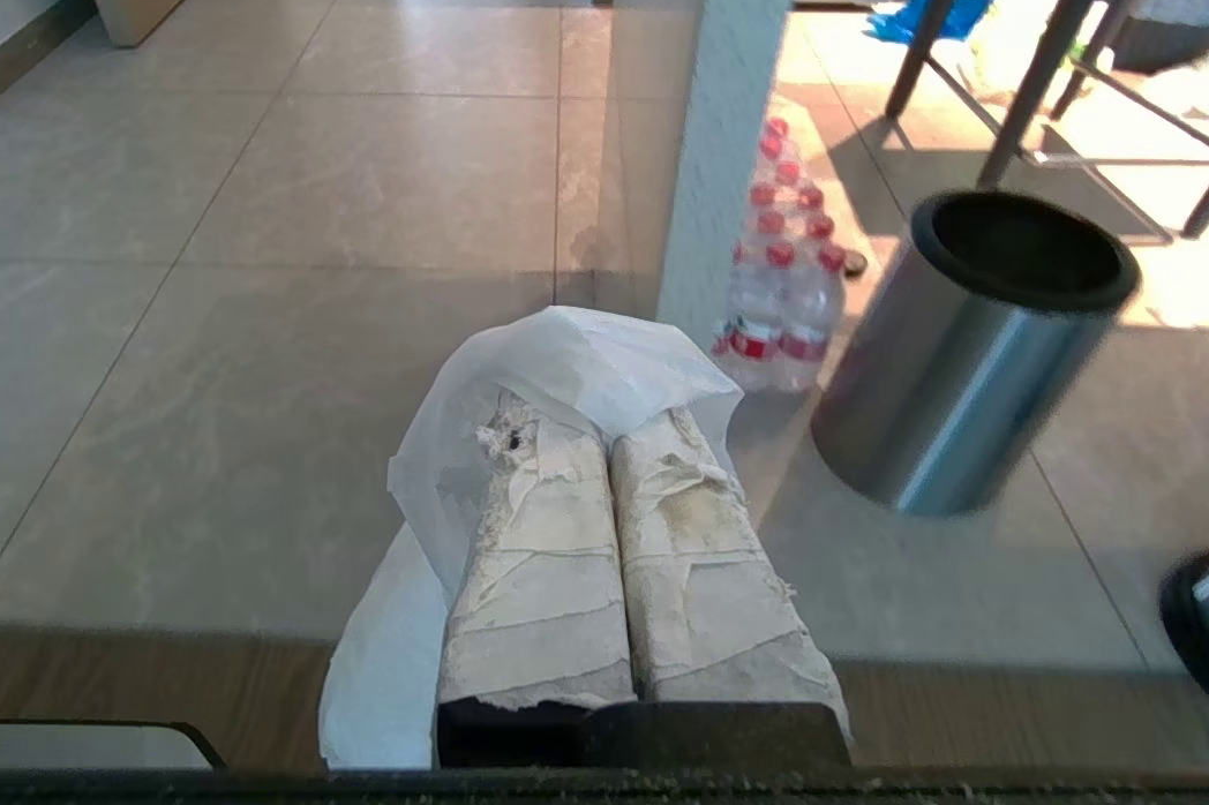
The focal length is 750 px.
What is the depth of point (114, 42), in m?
1.840
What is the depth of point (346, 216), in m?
1.340
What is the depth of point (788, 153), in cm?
108.6
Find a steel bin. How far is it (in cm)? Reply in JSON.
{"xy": [965, 355], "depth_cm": 74.5}
